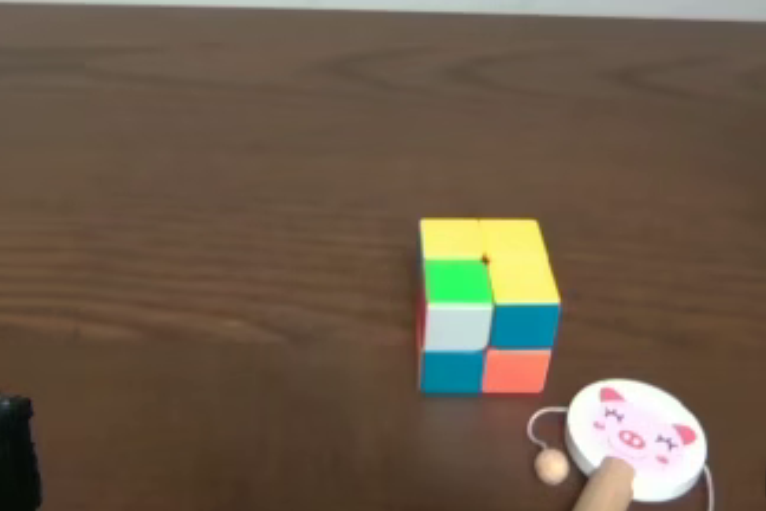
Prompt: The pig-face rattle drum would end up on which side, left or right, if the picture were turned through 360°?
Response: Right

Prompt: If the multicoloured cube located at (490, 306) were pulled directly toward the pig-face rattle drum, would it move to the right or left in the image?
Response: Right

